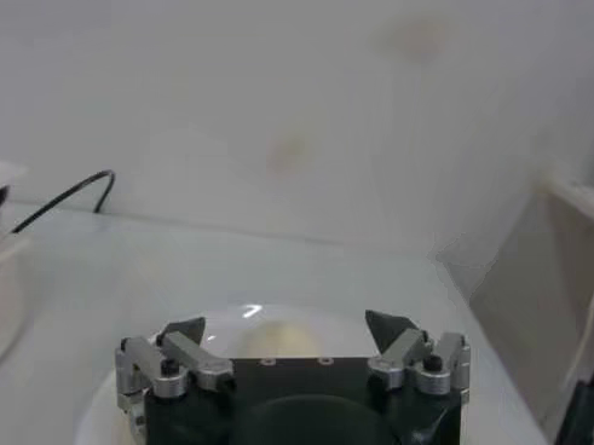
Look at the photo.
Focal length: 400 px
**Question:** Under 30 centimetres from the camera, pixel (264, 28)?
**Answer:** No.

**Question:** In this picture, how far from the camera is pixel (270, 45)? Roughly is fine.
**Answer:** Roughly 55 centimetres.

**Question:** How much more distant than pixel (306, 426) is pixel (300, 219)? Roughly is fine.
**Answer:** Close to 52 centimetres.

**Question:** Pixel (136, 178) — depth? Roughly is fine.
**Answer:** Around 63 centimetres.

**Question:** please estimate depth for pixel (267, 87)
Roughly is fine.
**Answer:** It's about 57 centimetres away.

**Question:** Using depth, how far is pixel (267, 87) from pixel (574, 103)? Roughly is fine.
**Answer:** Estimated: 42 centimetres.

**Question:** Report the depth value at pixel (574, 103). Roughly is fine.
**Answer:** Estimated at 57 centimetres.

